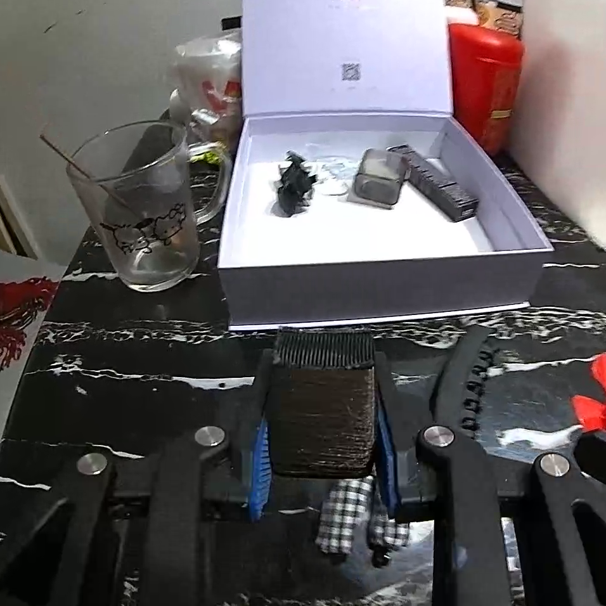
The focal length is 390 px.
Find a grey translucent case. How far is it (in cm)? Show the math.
Location: (378, 178)
Opposite edges: (357, 170), (403, 184)
Span in pixels = sqrt((403 - 357)^2 + (184 - 170)^2) = 48 px
Actual span ≈ 4.3 cm
Depth = focal length * actual span / span in pixels = 390 * 4.3 / 48 = 34.9 cm
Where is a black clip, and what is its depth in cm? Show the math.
Location: (292, 187)
Opposite edges: (286, 216), (303, 158)
Span in pixels = sqrt((303 - 286)^2 + (216 - 158)^2) = 60 px
Actual span ≈ 5.6 cm
Depth = focal length * actual span / span in pixels = 390 * 5.6 / 60 = 36.4 cm
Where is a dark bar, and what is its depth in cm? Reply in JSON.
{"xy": [442, 187], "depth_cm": 35.0}
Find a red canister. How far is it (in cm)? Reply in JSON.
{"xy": [485, 85], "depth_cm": 37.2}
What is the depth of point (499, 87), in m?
0.370
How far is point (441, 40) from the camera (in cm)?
36.7
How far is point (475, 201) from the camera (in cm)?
33.8
